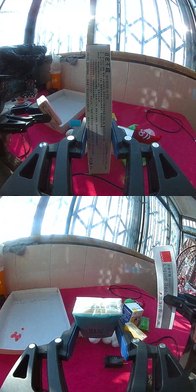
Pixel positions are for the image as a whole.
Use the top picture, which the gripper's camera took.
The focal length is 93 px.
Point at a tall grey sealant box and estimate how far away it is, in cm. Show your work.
Position in the image: (99, 105)
Edges: (86, 109), (111, 108)
Size in pixels = √((111 - 86)² + (109 - 108)²) = 25 px
True size ≈ 2.6 cm
Distance = focal length · true size / size in pixels = 93 · 2.6 / 25 = 9.7 cm
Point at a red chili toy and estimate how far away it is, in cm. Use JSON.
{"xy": [146, 135], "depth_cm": 23.1}
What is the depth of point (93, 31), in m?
0.578
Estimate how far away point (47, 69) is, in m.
0.692
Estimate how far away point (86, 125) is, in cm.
9.4
